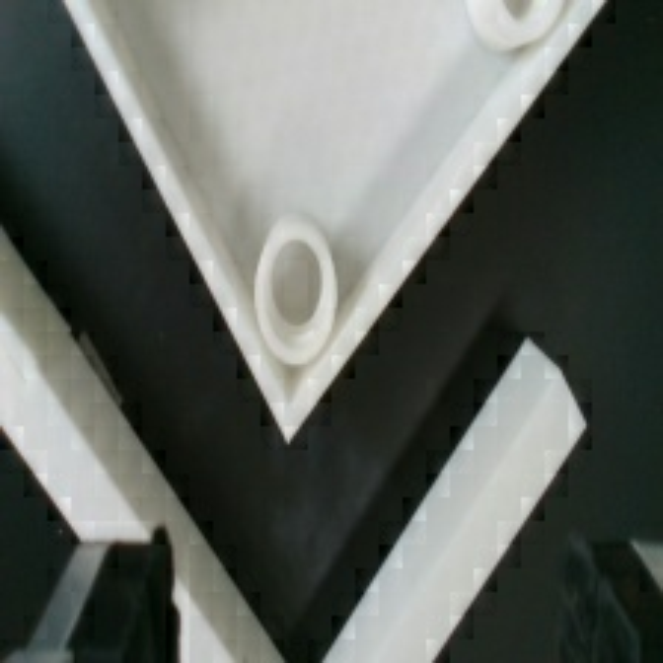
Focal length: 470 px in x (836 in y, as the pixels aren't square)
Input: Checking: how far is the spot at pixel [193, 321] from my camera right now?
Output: Depth: 21.0 centimeters.
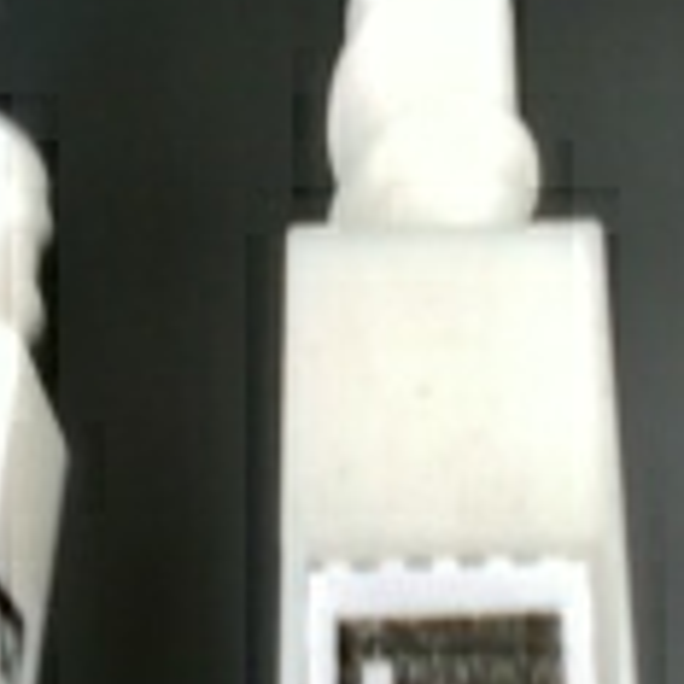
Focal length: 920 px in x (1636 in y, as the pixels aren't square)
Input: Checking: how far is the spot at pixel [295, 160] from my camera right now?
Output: Depth: 19.0 centimeters.
